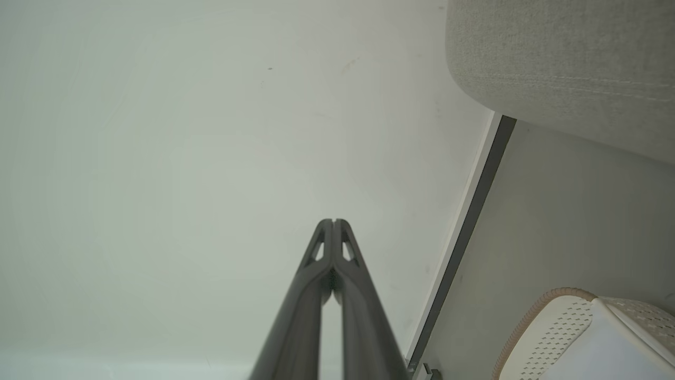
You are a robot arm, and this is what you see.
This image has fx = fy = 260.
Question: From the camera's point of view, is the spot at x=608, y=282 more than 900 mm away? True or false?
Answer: false

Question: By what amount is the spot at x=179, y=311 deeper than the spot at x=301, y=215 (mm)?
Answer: 130 mm

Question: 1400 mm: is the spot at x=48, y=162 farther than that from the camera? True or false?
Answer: false

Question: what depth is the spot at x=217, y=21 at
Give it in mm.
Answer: 499 mm

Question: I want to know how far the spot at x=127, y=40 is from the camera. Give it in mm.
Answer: 500 mm

